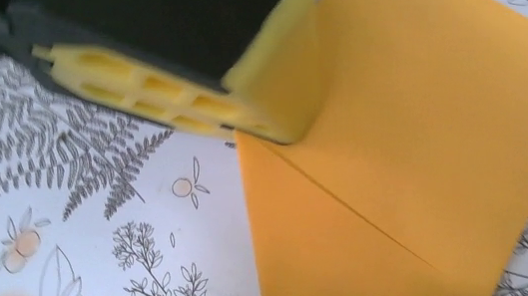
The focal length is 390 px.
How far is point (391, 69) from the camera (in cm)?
14.0
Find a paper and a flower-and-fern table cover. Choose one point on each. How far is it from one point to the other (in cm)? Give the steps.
Paper: at (427, 149), depth ≈ 13.4 cm
Flower-and-fern table cover: at (106, 215), depth ≈ 15.6 cm
Gap in the image plane ≈ 12.3 cm
Depth gap = 15.6 - 13.4 = 2.2 cm
Distance = sqrt(gap in the image plane^2 + depth gap^2) = sqrt(12.3^2 + 2.2^2) = 12.5 cm
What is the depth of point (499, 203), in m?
0.130
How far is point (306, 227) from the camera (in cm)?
12.7
